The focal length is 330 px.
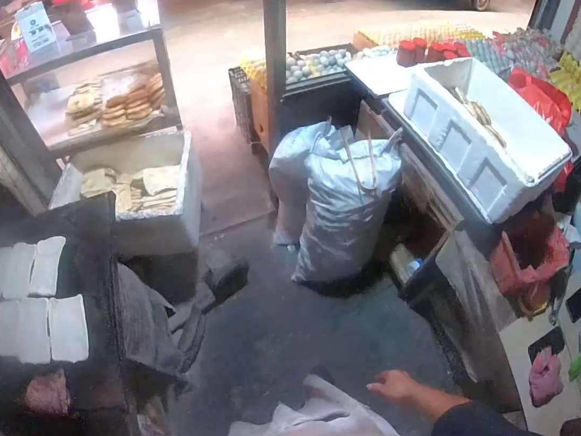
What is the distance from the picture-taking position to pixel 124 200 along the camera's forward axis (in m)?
1.188

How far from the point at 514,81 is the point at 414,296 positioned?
96.2 centimetres

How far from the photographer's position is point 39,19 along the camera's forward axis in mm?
734

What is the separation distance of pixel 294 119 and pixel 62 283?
3.276 feet

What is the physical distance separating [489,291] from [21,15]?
1774mm

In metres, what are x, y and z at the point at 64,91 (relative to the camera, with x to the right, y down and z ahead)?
(-1.016, -0.556, 1.145)

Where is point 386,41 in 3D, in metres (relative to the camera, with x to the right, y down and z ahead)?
(0.607, -1.033, 1.709)

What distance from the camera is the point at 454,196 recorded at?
0.904m

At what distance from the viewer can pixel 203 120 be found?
6.575ft

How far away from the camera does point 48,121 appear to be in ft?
3.427

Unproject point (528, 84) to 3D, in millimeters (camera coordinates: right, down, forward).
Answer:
(857, -424, 854)

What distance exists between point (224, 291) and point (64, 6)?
4.317 ft

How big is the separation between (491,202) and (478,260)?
202 millimetres

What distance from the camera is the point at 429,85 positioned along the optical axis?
845mm

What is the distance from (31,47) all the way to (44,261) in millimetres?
791

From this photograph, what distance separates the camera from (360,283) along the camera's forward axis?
58.56 inches

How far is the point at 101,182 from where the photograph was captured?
1.190m

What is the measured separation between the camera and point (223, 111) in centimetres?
211.2
